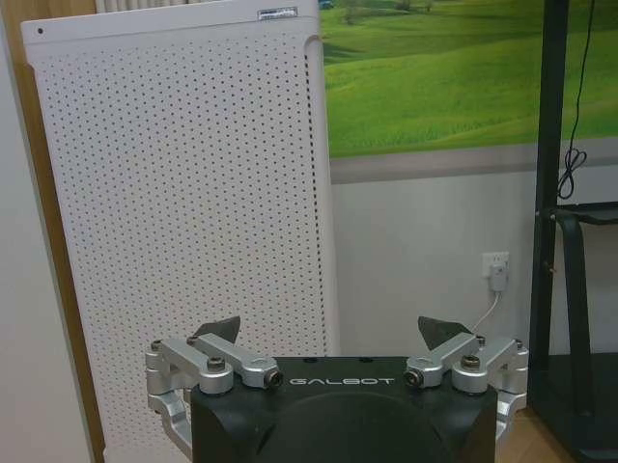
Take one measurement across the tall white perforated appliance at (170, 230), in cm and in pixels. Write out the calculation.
True size ≈ 54.2 cm
Opposite edges: (67, 241), (329, 214)
Apparent size = √((329 - 67)² + (241 - 214)²) = 263 px
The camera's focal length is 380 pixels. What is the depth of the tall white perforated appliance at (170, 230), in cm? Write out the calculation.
Distance = focal length × true size / apparent size = 380 × 54.2 / 263 = 78.3 cm
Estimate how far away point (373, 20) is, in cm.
111.8
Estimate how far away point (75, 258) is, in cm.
78.4
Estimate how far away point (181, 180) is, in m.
0.73
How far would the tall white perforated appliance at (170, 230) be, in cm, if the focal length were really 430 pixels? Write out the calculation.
Distance = focal length × true size / apparent size = 430 × 54.2 / 263 = 88.6 cm
